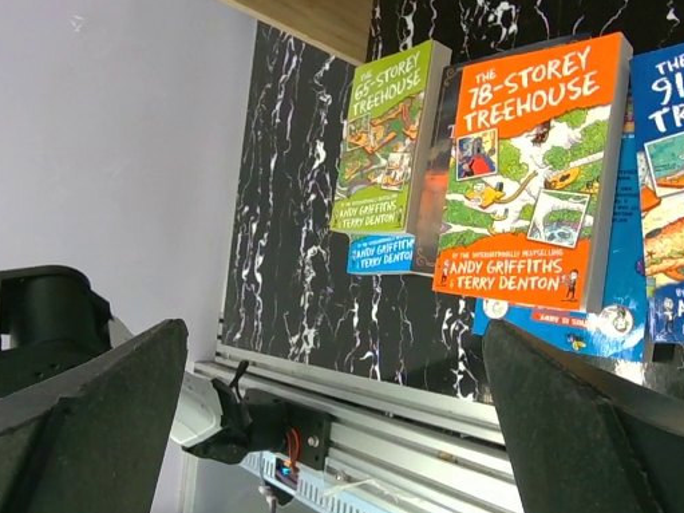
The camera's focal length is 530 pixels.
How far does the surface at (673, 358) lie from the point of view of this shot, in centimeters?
36.3

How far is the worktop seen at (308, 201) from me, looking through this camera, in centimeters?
74.5

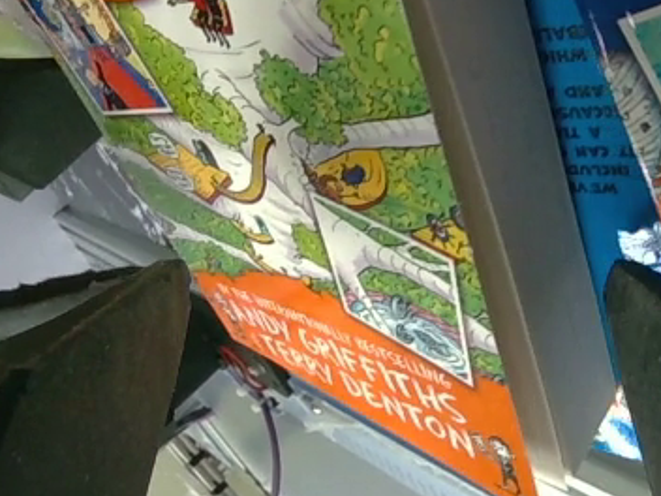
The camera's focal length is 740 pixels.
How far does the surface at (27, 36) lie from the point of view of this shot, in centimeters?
29.1

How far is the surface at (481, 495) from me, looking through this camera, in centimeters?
41.6

